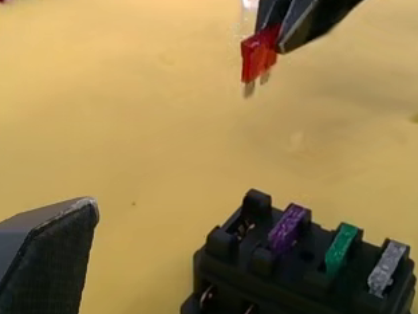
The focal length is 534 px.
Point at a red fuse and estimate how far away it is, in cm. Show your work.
Pixel: (256, 58)
Edge pixels: (241, 58), (275, 61)
Span in the image = sqrt((275 - 241)**2 + (61 - 58)**2) = 34 px
Physical span ~ 1.0 cm
Depth = focal length * physical span / span in the image = 534 * 1.0 / 34 = 15.7 cm
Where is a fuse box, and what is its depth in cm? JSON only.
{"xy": [306, 301], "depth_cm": 15.8}
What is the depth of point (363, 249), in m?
0.170
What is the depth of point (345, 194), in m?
0.236
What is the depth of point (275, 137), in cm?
27.3
